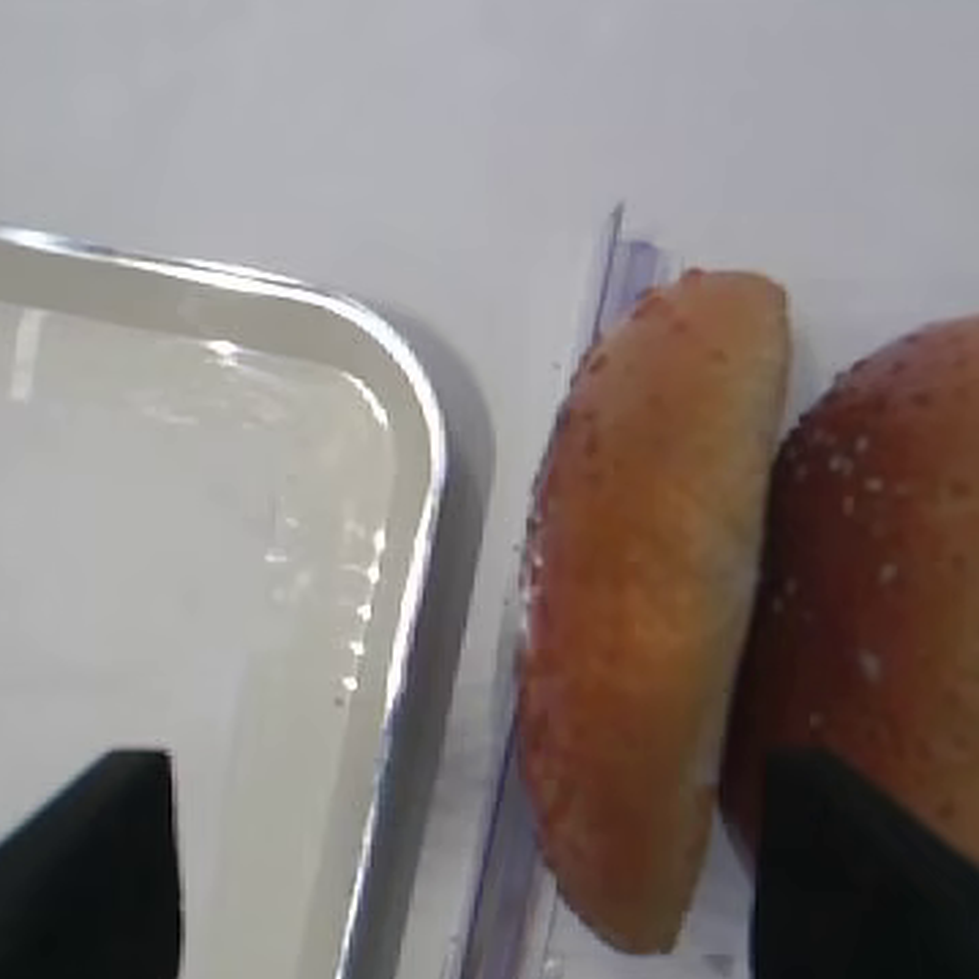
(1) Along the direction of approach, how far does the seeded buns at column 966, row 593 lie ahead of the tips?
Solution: 0.031 metres
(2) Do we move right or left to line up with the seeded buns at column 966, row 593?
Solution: right
